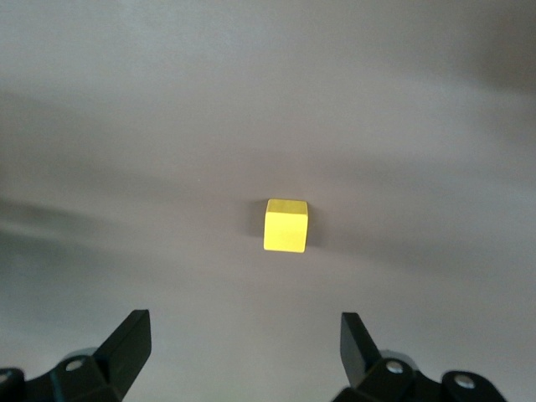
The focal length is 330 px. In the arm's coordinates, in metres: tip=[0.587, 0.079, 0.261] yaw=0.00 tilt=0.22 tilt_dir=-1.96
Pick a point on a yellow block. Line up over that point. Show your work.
Yellow block: at (287, 215)
Going straight down, the gripper lands at: (276, 185)
Offset right in the picture: about 0.016 m
Offset up in the picture: about -0.023 m
Picture right, in the arm's axes = (cos(yaw), sin(yaw)) = (cos(0.00), sin(0.00)) = (1.000, 0.000)
Picture up, in the arm's axes = (-sin(yaw), cos(yaw)) = (0.000, 1.000)
Move = offset right * picture right + offset up * picture up = 0.016 * (1.000, 0.000) + (-0.023) * (0.000, 1.000) = (0.016, -0.023) m
Target = tip + move = (0.587, 0.079) + (0.016, -0.023) = (0.603, 0.056) m
Distance to move = sqrt(0.016^2 + (-0.023)^2) = 0.028 m
Lined up already (within 0.02 m)? 0.028 >= 0.02, so no
